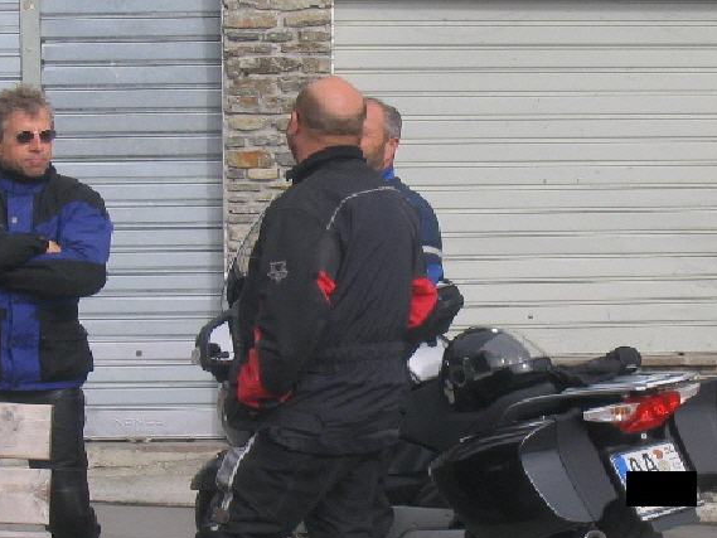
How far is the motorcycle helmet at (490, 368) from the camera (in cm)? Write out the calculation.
Edges: (441, 368), (553, 368)
Actual span: about 37.7 cm
Apparent span = 553 - 441 = 112 px
Focal length: about 1750 px
Distance = focal length * actual span / apparent span = 1750 * 37.7 / 112 = 589.1 cm
